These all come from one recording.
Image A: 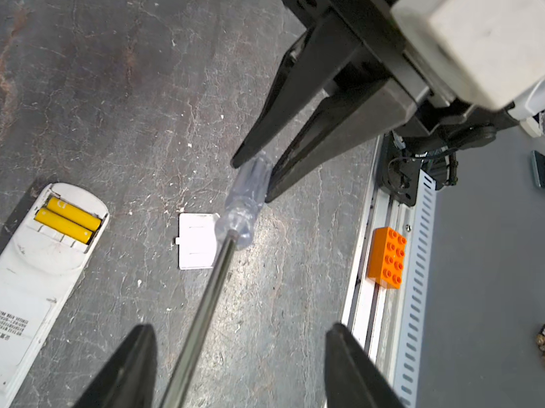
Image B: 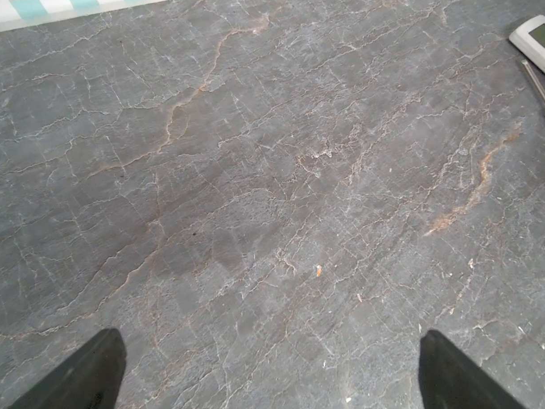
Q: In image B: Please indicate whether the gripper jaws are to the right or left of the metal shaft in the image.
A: left
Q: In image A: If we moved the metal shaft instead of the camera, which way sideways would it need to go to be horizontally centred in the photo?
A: right
